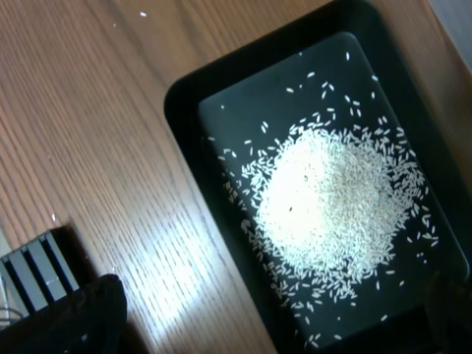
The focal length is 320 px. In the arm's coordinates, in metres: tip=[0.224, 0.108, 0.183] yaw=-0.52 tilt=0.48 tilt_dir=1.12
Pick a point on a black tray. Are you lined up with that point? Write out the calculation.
Black tray: pixel (229, 96)
Where the gripper would land: (279, 220)
Gap right in the image ~ -0.046 m
Gap up in the image ~ 0.110 m
Image right, in the arm's axes = (cos(yaw), sin(yaw)) = (cos(-0.52), sin(-0.52)) = (0.868, -0.497)
Image up, in the arm's axes = (-sin(yaw), cos(yaw)) = (0.497, 0.868)
Move = gap right * image right + gap up * image up = -0.046 * (0.868, -0.497) + 0.110 * (0.497, 0.868) = (0.015, 0.118) m
New position = tip + move = (0.224, 0.108) + (0.015, 0.118) = (0.239, 0.226) m
Length of the move = sqrt(0.015**2 + 0.118**2) = 0.119 m
Lined up (within 0.02 m)? 0.119 >= 0.02, so no
